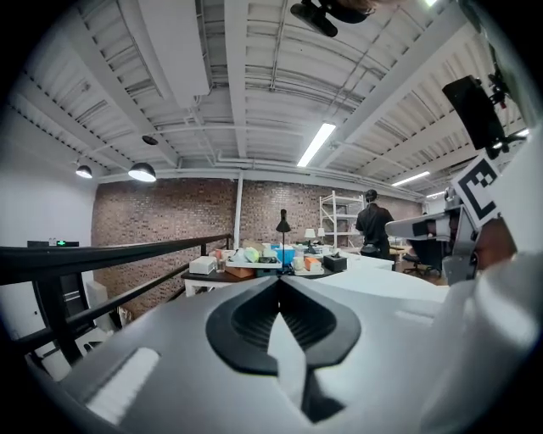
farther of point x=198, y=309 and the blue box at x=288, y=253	The blue box at x=288, y=253
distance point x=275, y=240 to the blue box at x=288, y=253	1.87 meters
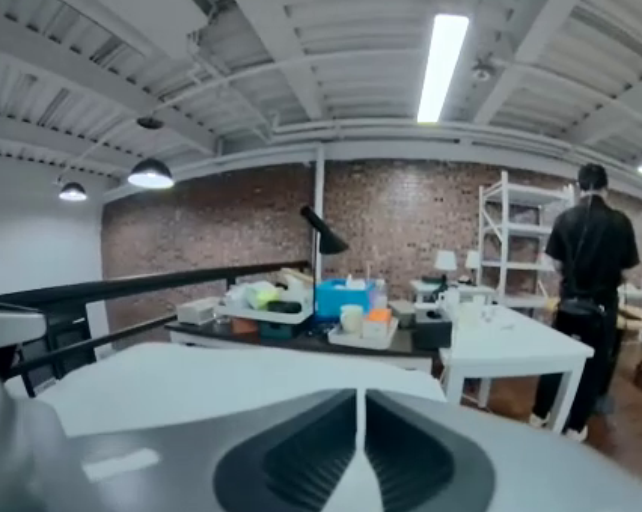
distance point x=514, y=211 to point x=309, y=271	2.90 meters
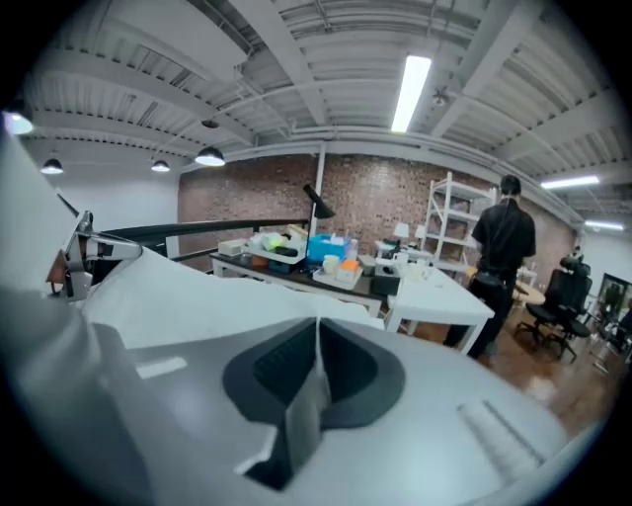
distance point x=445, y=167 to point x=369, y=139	1.55 meters
